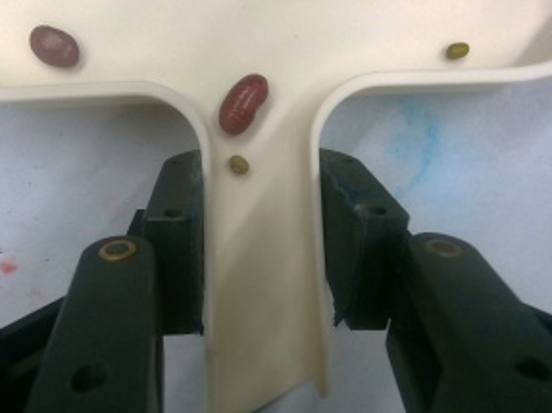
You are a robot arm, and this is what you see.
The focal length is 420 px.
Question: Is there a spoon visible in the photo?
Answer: No, there is not.

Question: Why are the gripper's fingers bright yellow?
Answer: They are black, not yellow.

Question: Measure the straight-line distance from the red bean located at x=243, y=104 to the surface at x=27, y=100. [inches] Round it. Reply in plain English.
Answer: The actual distance between the red bean located at x=243, y=104 and the surface at x=27, y=100 is close to 2 inches.

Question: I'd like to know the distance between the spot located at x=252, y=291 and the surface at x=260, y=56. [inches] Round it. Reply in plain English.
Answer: The distance separating the spot located at x=252, y=291 and the surface at x=260, y=56 is roughly 2 inches.

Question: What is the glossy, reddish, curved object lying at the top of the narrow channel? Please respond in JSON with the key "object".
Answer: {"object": "bean"}

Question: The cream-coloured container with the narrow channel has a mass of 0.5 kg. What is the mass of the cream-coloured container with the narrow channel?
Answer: 0.5 kg

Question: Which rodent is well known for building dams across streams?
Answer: The beaver

